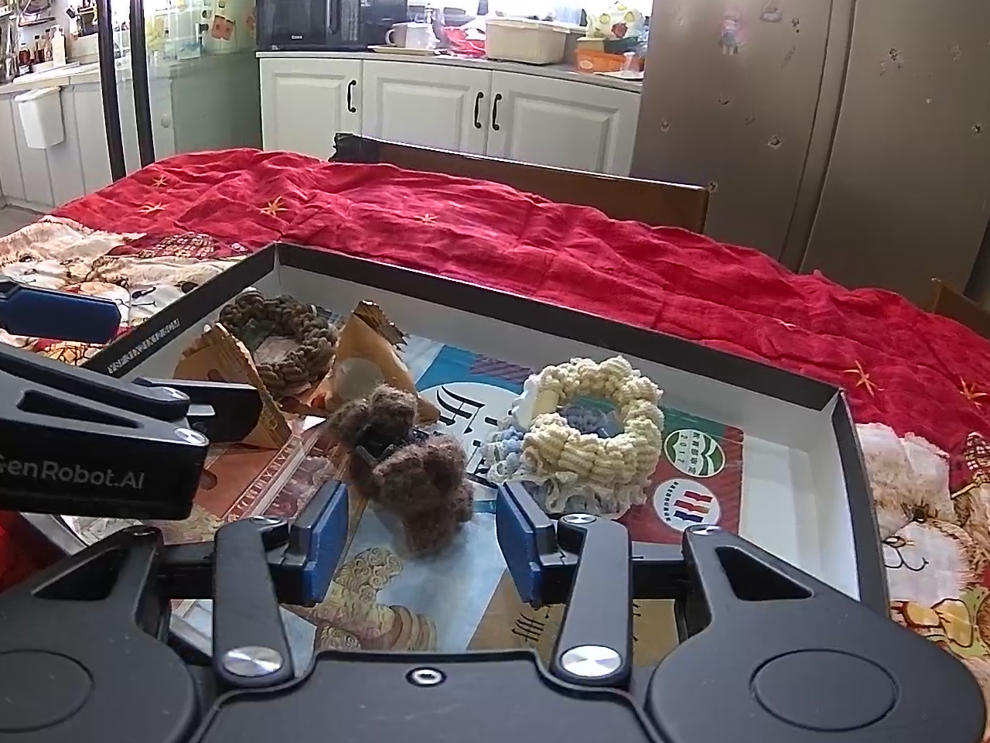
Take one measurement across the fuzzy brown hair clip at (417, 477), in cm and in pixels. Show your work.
True span ~ 5.7 cm
Edges: (355, 400), (459, 529)
Span in the image = sqrt((459 - 355)**2 + (529 - 400)**2) = 166 px
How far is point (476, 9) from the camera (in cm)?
181.6
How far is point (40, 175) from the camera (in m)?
2.49
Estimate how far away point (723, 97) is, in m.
1.02
